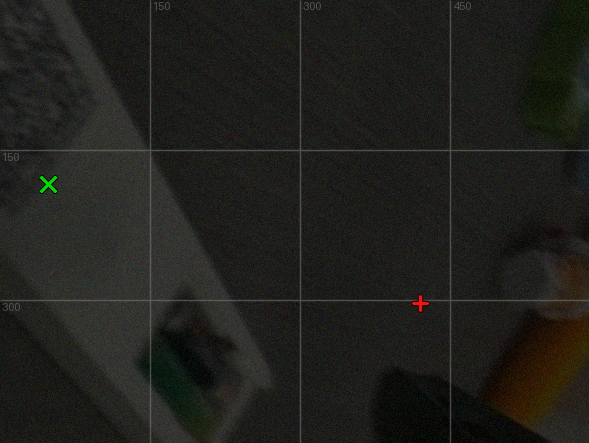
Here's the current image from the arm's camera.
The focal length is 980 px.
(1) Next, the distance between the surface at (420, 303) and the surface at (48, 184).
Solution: 27 cm.
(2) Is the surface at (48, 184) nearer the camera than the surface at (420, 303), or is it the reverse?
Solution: The surface at (48, 184).
